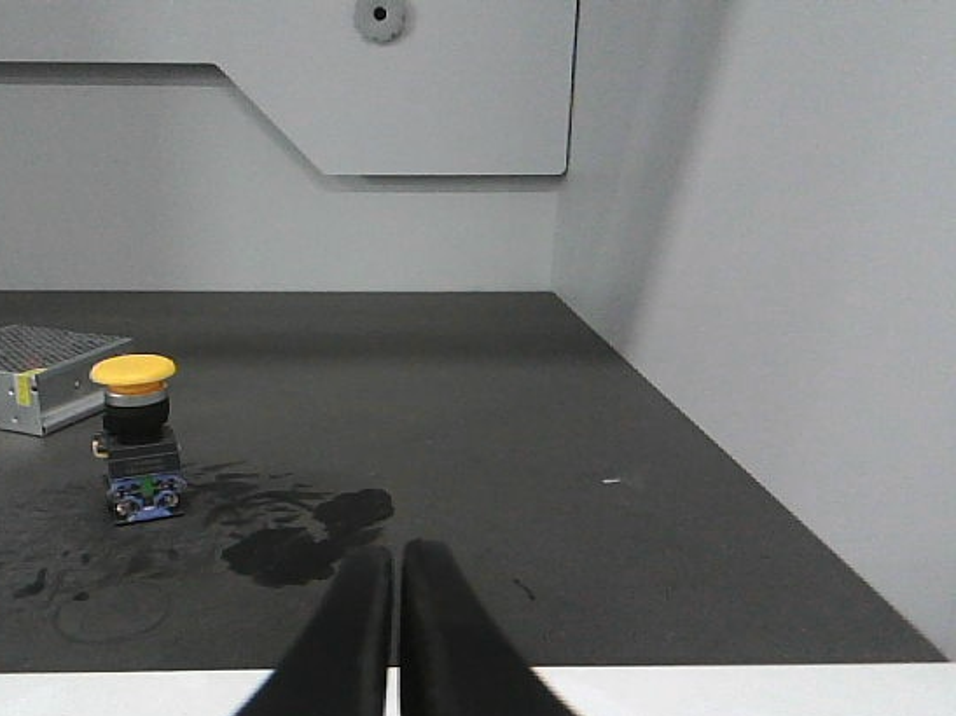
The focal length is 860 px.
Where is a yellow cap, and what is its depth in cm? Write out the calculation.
Location: (126, 374)
Endpoints: (90, 374), (173, 374)
Size in the image = 173 - 90 = 83 px
Actual size ≈ 3.7 cm
Depth = focal length · actual size / size in the image = 860 · 3.7 / 83 = 38.3 cm
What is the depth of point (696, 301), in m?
0.564
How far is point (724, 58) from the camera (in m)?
0.532
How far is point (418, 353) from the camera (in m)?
0.729
